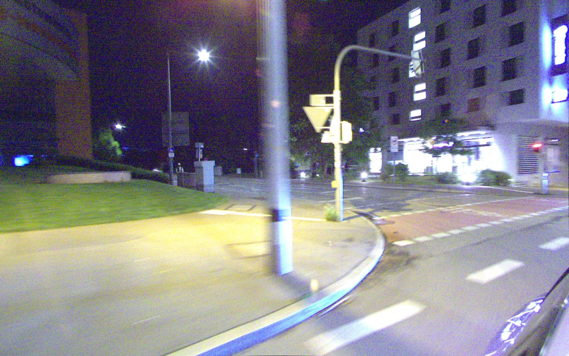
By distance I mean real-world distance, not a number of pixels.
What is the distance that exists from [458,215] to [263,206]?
665cm

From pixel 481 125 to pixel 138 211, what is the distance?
2865cm

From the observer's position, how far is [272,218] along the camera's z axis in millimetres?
8465

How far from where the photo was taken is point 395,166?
936 inches

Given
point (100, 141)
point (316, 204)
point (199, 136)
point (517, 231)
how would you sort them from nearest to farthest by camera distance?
point (517, 231)
point (316, 204)
point (100, 141)
point (199, 136)

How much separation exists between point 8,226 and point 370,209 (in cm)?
1049

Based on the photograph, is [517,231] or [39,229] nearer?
[39,229]

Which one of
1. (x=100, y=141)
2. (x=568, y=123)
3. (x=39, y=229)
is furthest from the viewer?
(x=100, y=141)

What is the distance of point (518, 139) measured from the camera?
26.7 meters

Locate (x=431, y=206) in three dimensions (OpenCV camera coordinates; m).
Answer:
(5.95, 1.23, 11.62)

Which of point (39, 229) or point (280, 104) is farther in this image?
point (39, 229)

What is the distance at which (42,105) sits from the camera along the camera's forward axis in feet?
152

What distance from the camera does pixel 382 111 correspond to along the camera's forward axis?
39025 mm

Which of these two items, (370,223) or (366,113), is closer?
(370,223)

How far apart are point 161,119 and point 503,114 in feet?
98.6

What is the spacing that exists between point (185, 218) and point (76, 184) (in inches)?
210

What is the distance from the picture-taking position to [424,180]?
25.0m

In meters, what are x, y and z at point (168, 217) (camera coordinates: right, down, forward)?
(-3.15, 1.14, 8.22)

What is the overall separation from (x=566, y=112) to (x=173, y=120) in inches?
1368

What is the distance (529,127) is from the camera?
27.6 metres

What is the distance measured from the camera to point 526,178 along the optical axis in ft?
90.0

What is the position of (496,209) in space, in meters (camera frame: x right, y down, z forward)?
(7.83, 1.22, 10.68)

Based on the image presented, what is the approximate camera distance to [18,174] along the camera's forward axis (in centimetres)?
1429
